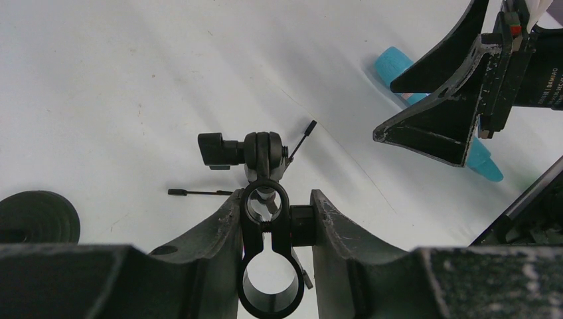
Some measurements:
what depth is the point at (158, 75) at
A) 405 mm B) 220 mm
A)
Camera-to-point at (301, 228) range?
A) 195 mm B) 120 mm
B)
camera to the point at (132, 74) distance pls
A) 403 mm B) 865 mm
A)
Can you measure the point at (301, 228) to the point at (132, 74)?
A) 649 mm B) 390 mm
B)
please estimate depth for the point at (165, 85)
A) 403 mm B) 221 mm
A)
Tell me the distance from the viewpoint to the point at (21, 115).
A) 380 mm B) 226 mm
A)
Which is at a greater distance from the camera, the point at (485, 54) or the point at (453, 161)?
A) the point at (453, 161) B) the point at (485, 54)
A)
